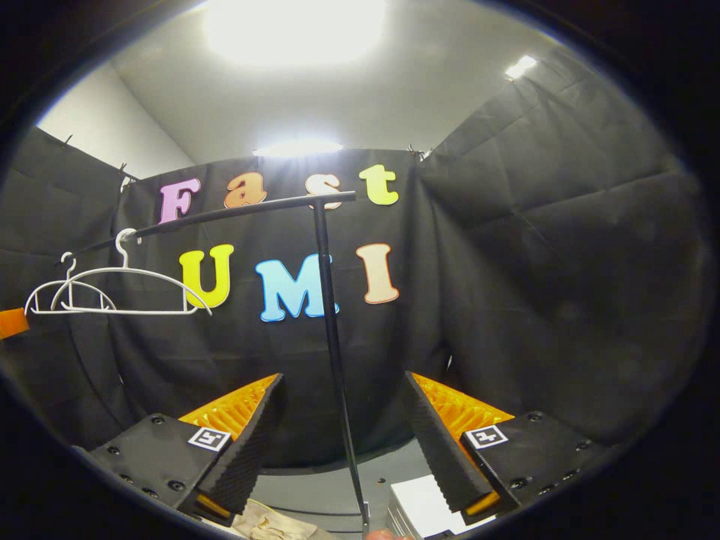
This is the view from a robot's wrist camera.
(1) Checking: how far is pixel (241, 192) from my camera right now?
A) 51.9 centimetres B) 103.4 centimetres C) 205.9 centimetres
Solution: B) 103.4 centimetres
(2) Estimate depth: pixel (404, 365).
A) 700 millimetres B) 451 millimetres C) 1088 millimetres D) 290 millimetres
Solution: C) 1088 millimetres
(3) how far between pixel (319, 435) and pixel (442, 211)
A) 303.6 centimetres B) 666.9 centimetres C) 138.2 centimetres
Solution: C) 138.2 centimetres
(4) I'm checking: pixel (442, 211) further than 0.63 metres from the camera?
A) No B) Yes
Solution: B) Yes
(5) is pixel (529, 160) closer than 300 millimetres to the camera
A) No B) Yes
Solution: A) No
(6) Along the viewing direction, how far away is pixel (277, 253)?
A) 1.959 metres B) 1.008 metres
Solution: B) 1.008 metres
